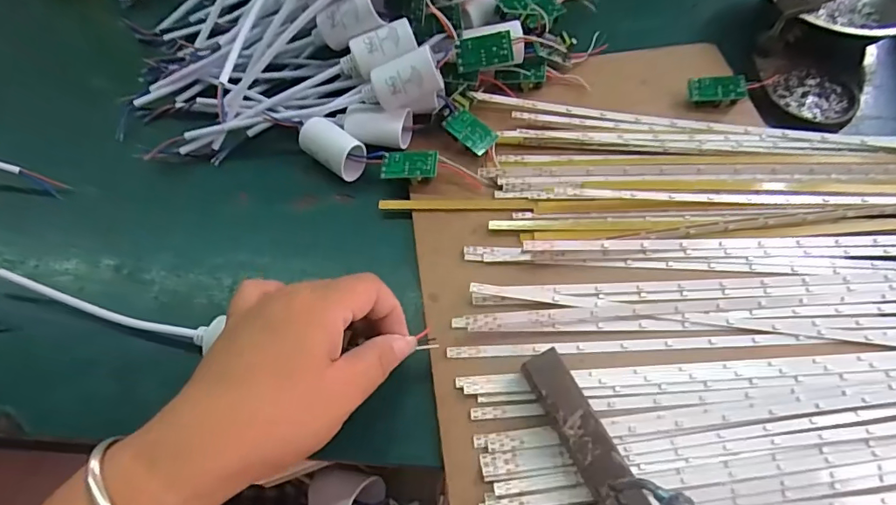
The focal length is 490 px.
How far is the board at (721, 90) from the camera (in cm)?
36.2
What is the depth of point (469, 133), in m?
0.336
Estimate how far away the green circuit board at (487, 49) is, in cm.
32.5
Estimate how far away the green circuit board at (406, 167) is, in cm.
33.1
